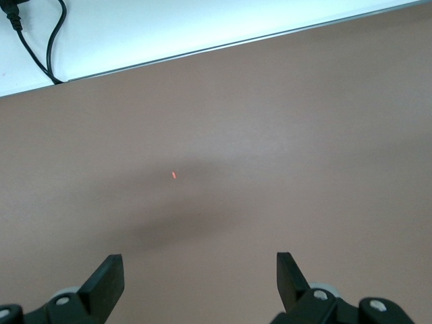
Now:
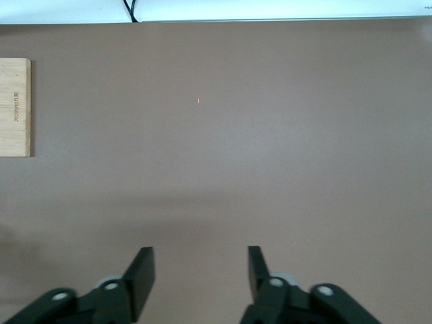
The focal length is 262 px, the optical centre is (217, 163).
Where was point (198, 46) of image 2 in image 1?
[155, 99]
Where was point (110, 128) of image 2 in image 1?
[58, 240]
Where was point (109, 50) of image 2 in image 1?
[31, 130]
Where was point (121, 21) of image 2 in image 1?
[38, 87]
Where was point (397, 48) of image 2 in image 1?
[422, 45]
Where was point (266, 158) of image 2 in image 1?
[282, 233]
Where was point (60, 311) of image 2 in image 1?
on the gripper
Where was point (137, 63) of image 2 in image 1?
[75, 141]
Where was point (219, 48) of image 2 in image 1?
[185, 95]
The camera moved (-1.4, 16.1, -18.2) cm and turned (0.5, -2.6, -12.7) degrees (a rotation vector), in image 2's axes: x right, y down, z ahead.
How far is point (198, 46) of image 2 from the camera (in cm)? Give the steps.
Match in image 1: (155, 99)
Lens distortion: small
With the camera's turn undone = (155, 99) rotated by (-0.5, 2.6, 12.7) degrees = (183, 91)
Disparity in y = 91 - 46 = 45 px
Pixels from centre = 91 - 163 = -72 px
Depth = (focal length × move down - pixels from centre × move ahead) / disparity = (262 × 16.1 - (-72) × (-18.2)) / 45 = (4218.2 - 1310.4) / 45 = 2907.8 / 45 = 64.6 cm
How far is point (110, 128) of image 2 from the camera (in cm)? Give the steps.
Match in image 1: (58, 240)
Lens distortion: small
With the camera's turn undone = (58, 240) rotated by (-0.5, 2.6, 12.7) degrees = (61, 206)
Disparity in y = 206 - 128 = 78 px
Pixels from centre = 206 - 163 = 43 px
Depth = (focal length × move down - pixels from centre × move ahead) / disparity = (262 × 16.1 - 43 × (-18.2)) / 78 = (4218.2 - (-782.6)) / 78 = 5000.8 / 78 = 64.1 cm
